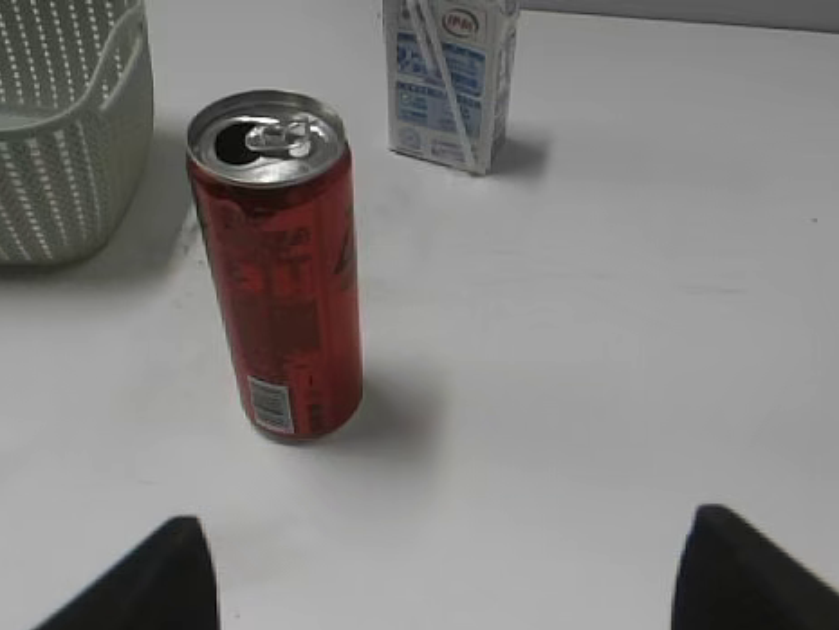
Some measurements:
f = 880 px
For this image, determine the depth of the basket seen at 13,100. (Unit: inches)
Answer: Approximately 20.5 inches.
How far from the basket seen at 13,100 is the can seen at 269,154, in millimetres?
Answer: Roughly 319 millimetres.
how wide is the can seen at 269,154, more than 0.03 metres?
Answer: yes
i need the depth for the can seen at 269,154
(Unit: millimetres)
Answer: 290 millimetres, roughly.
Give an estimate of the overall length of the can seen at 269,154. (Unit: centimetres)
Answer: That's around 14.2 centimetres.
